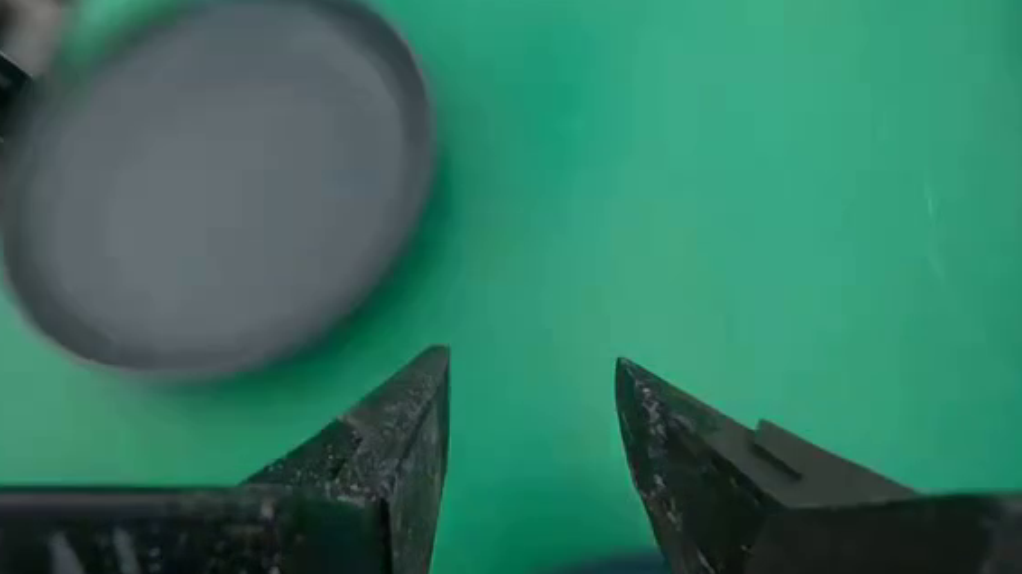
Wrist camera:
**Question:** Confirm or deny: the dark grey plate @ [215, 181] is wider than 84 mm.
(1) Yes
(2) No
**Answer:** (1)

**Question:** Range to the dark grey plate @ [215, 181]?
(1) 261 mm
(2) 542 mm
(3) 376 mm
**Answer:** (1)

